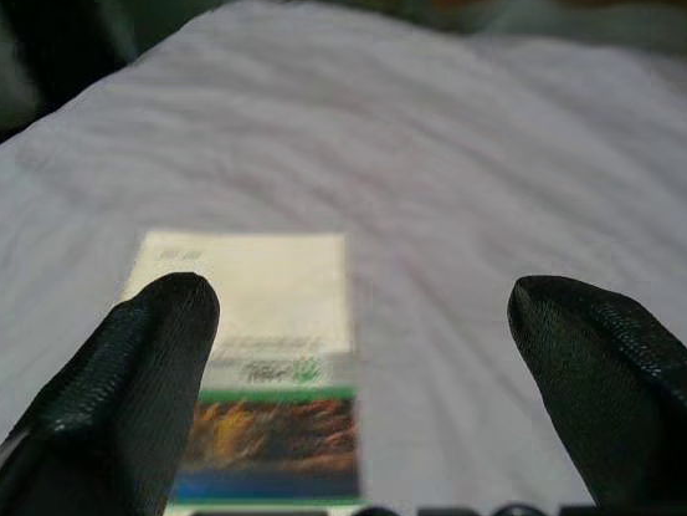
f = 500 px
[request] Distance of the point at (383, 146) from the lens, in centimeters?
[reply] 62.0 centimeters
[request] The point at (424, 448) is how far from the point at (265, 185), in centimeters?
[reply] 33.3 centimeters
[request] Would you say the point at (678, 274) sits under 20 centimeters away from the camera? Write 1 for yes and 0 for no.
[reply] 0
